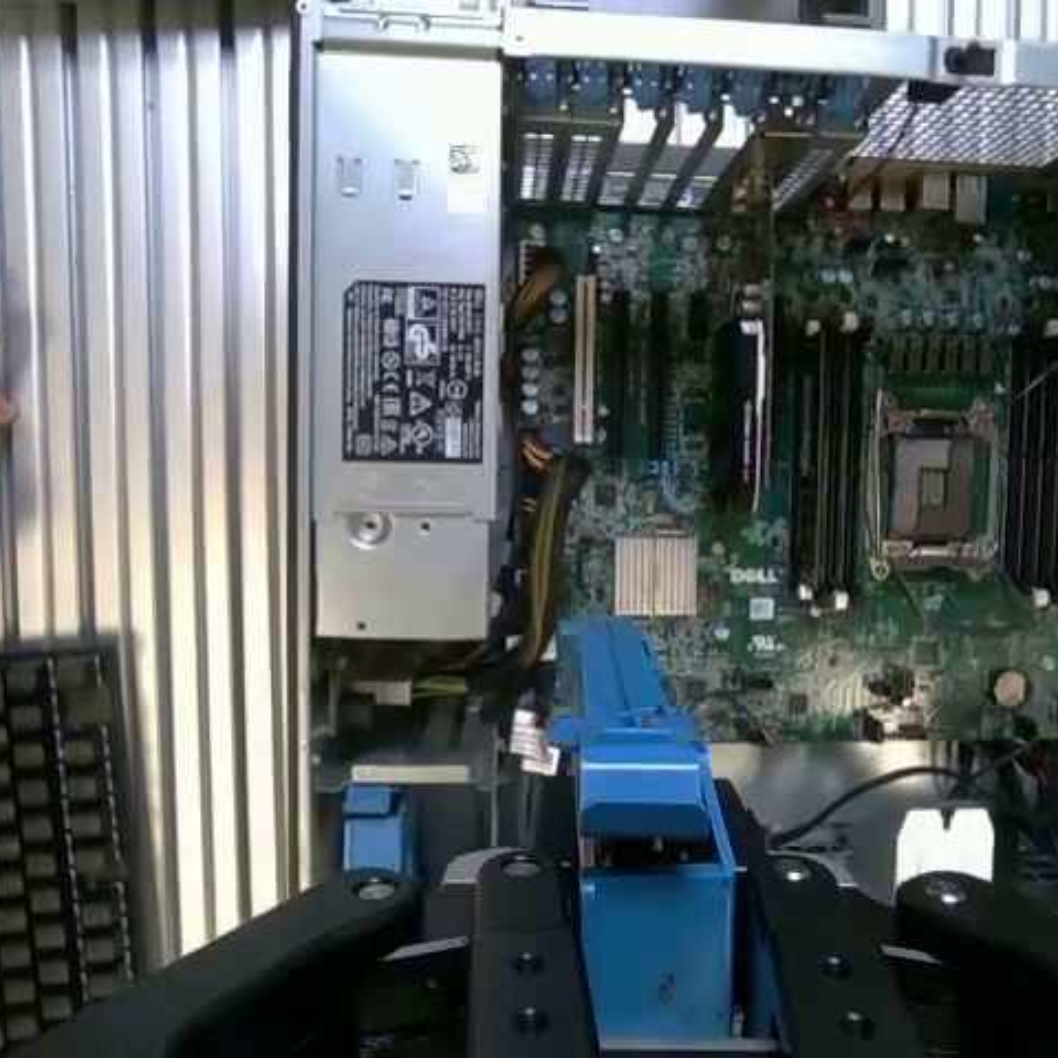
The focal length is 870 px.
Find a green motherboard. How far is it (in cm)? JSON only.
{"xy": [920, 318], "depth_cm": 47.3}
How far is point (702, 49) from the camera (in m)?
0.31
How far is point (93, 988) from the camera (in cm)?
45.2
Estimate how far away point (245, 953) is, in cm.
8.7
